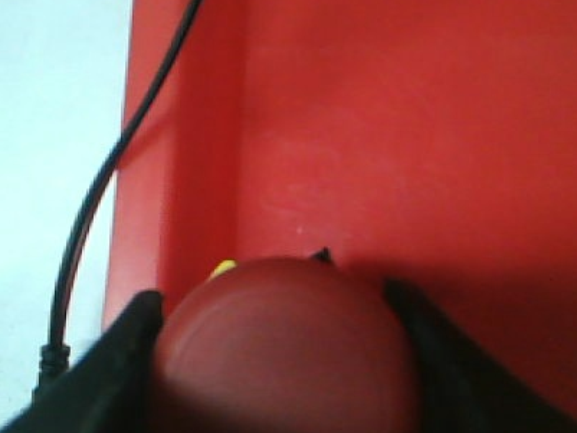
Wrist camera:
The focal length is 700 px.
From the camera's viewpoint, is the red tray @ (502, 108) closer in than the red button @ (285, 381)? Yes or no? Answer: no
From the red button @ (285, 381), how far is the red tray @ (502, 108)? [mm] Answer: 116 mm
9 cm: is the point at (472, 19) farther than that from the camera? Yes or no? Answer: yes
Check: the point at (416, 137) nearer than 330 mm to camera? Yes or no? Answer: yes
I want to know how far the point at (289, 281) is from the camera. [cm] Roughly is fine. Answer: 10 cm
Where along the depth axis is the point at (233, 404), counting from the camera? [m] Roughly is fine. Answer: 0.09 m
